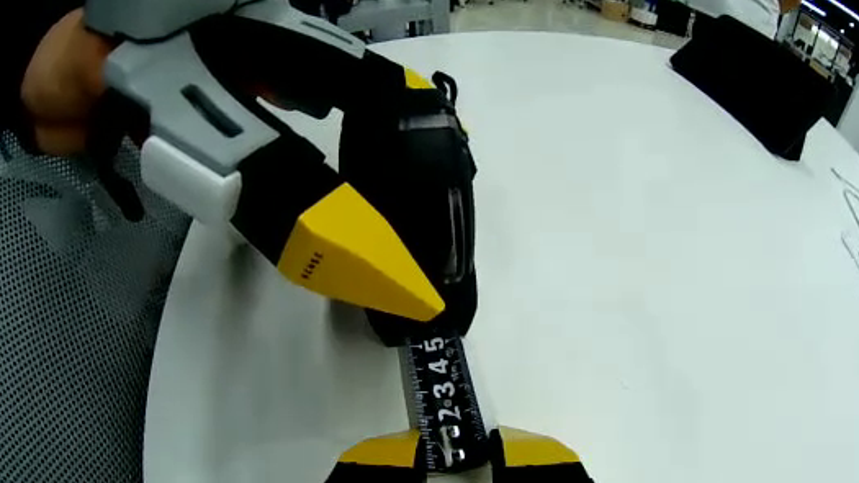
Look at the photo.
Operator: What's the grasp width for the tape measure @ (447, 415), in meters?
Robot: Roughly 0.023 meters.
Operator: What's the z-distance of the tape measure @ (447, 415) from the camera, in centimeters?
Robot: 11.8 centimeters or so.
